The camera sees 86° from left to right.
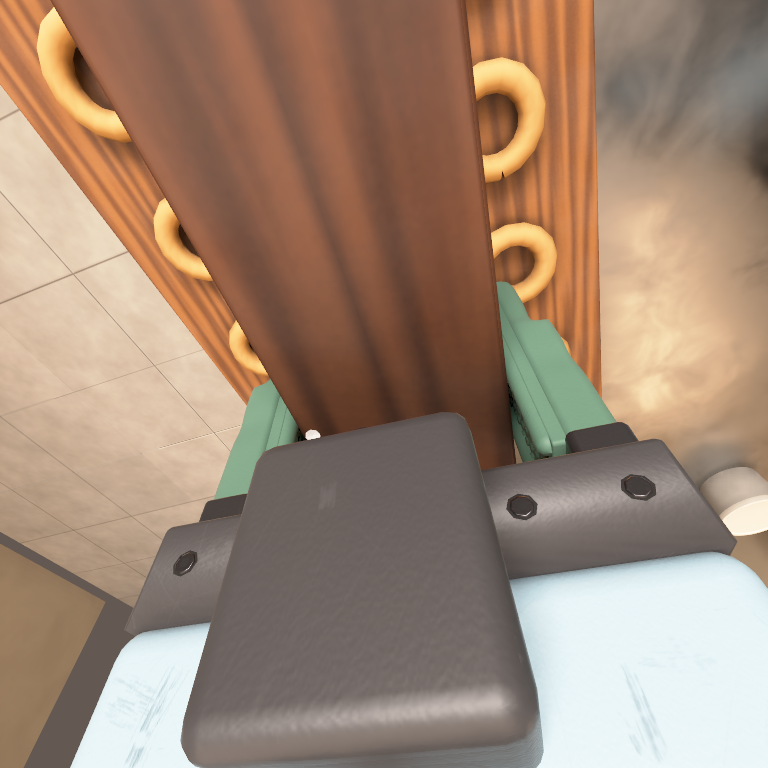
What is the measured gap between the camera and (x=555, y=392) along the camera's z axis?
95 mm

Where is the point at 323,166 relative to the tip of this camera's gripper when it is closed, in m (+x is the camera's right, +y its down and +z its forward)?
(-0.017, -0.022, -0.083)

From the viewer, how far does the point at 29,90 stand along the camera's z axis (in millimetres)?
327

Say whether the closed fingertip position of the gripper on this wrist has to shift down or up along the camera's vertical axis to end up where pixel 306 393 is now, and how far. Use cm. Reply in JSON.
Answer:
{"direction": "down", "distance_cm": 2.0}

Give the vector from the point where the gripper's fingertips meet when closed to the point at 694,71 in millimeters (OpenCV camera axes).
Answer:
(259, -249, 190)

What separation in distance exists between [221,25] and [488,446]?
4.35 inches

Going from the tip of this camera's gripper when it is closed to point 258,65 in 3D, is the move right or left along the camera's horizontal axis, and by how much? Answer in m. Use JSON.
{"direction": "left", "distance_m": 0.026}

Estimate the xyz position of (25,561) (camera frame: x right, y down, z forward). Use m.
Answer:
(-2.189, 1.084, 2.489)

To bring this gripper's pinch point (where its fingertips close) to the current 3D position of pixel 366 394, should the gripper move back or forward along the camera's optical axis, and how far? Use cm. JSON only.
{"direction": "back", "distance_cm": 4.8}

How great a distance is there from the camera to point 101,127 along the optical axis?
0.325 meters

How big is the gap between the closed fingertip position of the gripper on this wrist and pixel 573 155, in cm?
31.8

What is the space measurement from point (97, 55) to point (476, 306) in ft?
0.261

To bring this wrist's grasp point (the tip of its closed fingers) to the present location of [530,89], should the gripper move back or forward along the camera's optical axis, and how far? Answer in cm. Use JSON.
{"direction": "forward", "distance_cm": 15.5}

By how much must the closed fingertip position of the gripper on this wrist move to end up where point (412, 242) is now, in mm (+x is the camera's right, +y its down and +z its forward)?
(0, -12, -74)

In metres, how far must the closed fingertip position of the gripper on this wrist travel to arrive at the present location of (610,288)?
0.419

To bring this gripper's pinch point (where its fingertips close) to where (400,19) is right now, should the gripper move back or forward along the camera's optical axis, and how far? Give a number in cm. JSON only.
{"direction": "back", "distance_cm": 9.5}

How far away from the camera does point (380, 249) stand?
0.276 ft

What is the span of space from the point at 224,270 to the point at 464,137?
0.054m

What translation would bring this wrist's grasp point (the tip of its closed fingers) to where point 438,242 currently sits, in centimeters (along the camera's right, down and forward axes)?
(0.5, -1.2, -7.4)

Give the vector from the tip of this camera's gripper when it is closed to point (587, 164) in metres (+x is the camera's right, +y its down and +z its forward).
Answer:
(0.176, -0.179, 0.207)
